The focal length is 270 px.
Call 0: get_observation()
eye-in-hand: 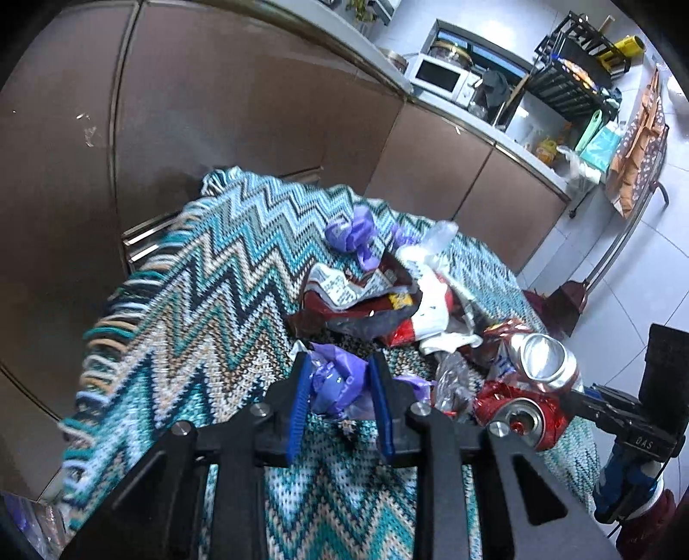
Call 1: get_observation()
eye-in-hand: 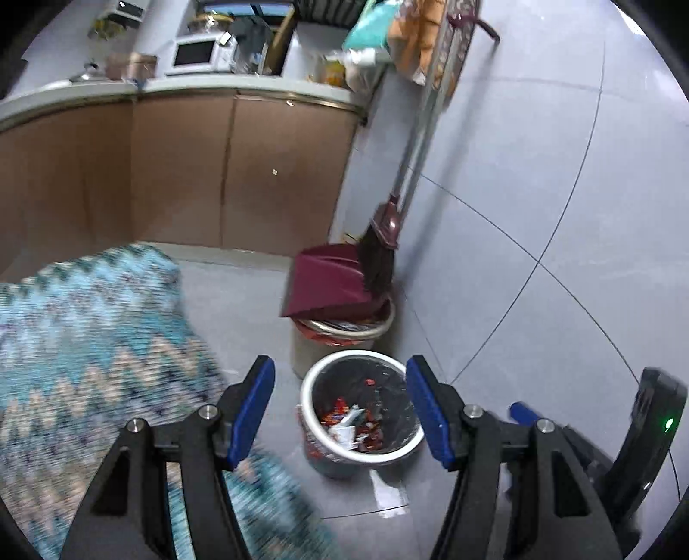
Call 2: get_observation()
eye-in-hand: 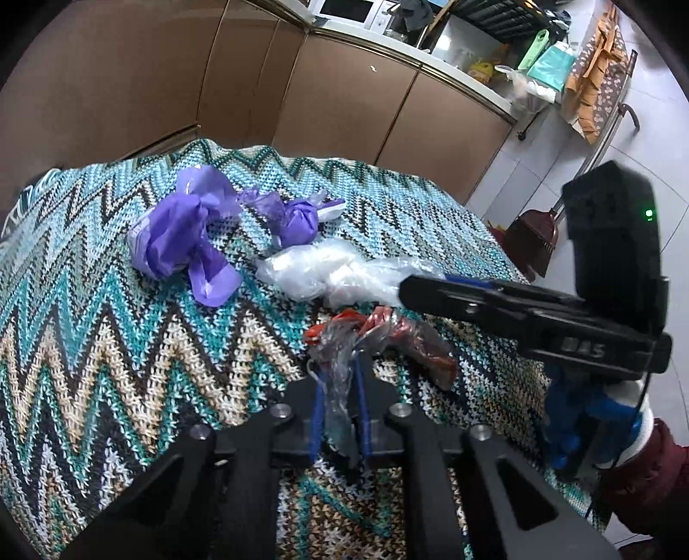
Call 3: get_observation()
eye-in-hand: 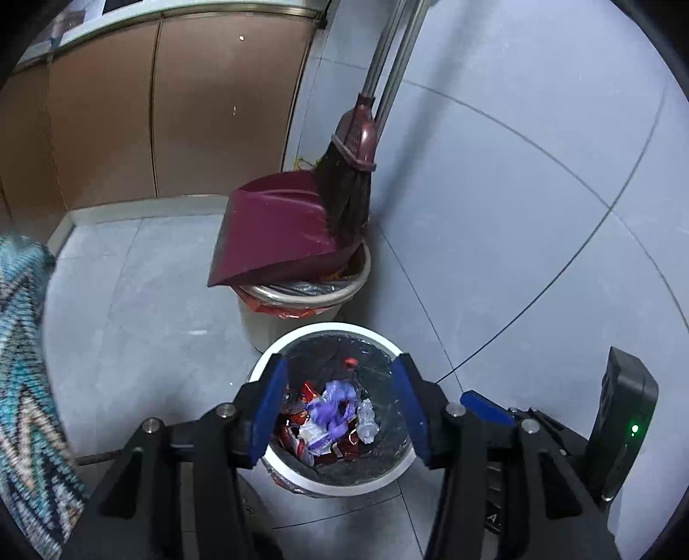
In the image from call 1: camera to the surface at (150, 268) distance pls roughly 11.2 in
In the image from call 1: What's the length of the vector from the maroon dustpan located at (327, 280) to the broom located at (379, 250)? roughly 6.9 in
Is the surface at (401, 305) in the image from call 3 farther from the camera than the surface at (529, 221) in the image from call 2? nope
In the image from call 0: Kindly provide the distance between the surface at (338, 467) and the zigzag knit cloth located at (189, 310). roughly 6.0 in
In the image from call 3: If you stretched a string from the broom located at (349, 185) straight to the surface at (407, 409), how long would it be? roughly 11.4 in
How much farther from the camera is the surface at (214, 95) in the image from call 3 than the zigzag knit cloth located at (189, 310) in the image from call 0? 14.2 in
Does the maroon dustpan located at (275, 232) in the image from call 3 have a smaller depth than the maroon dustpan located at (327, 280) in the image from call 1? yep
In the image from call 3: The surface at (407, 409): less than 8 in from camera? yep
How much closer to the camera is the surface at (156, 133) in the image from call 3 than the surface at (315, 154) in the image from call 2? 17.8 in
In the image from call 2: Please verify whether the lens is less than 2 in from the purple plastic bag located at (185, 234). nope
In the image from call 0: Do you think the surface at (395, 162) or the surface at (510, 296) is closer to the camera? the surface at (510, 296)
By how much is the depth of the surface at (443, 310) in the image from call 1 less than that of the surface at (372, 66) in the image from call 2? 7.0 in
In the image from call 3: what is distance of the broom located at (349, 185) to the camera roughly 12.6 in
